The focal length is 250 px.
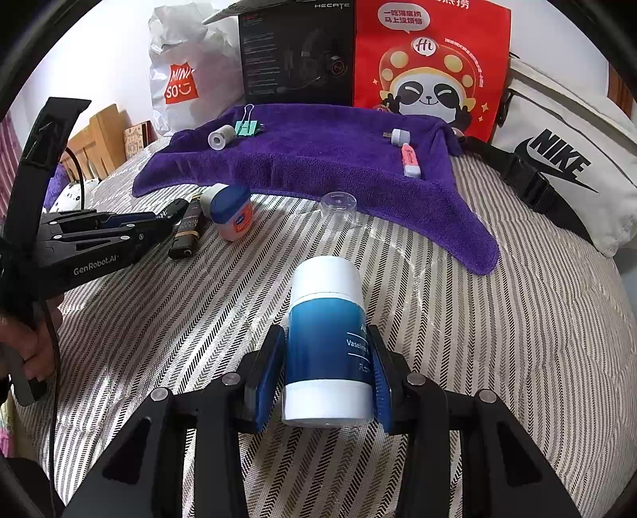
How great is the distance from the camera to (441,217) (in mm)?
156

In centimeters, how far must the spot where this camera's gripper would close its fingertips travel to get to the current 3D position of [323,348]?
4.4

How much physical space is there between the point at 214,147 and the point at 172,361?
0.954ft

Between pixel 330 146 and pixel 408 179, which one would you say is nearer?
pixel 408 179

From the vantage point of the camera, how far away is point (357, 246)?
0.168 m

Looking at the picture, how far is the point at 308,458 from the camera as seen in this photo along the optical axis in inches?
3.36

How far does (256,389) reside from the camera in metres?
0.069

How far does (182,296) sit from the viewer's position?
143 millimetres

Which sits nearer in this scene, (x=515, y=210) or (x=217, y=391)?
(x=217, y=391)

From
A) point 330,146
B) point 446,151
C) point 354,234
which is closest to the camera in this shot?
point 354,234

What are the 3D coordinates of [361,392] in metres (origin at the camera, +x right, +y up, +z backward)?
(0.013, -0.042, -0.078)

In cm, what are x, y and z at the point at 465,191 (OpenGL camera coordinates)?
(15.4, 8.6, -22.4)

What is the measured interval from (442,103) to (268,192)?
291mm

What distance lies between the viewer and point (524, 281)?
5.67 inches

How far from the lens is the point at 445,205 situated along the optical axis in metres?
0.152

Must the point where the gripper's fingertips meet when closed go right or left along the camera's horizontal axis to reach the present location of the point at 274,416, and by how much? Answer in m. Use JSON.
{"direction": "left", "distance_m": 0.024}

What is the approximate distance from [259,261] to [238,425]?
0.379ft

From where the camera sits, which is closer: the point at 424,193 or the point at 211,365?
the point at 211,365

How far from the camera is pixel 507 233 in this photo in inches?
7.11

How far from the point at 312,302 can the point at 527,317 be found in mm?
150

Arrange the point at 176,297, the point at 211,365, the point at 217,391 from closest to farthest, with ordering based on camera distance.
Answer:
the point at 217,391 → the point at 211,365 → the point at 176,297

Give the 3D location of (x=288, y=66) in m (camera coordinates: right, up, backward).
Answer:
(-0.058, 0.345, -0.305)

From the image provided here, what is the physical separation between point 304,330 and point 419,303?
0.080 metres

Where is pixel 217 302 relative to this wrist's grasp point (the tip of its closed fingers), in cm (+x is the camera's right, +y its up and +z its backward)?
(-6.6, 1.7, -1.2)

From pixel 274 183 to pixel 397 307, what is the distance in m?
0.144

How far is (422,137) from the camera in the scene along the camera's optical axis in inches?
10.84

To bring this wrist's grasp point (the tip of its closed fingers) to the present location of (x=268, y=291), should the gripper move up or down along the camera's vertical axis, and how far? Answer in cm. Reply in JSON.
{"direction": "up", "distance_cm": 2.4}
